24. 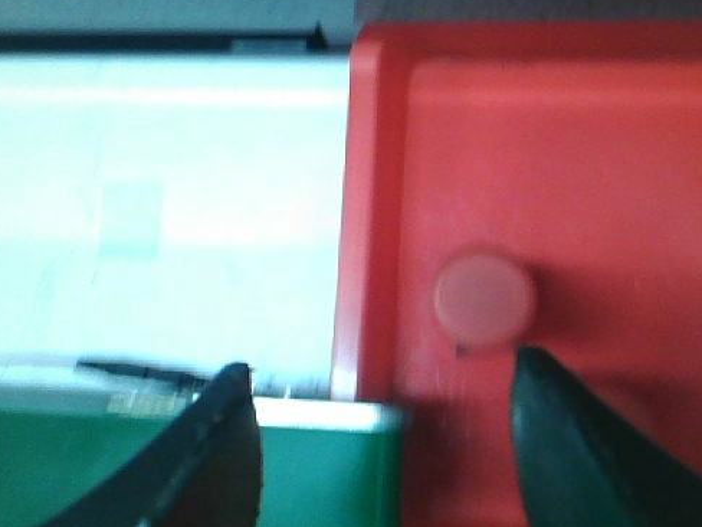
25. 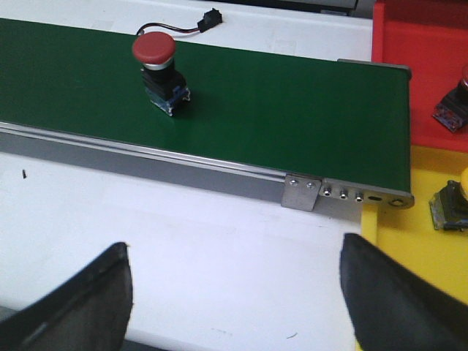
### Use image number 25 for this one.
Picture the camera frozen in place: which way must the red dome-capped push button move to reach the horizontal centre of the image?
right

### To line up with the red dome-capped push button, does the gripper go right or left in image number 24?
right

